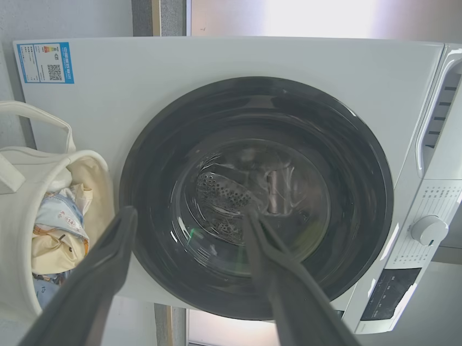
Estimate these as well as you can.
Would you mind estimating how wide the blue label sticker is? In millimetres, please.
67 mm wide.
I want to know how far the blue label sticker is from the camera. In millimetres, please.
471 mm from the camera.
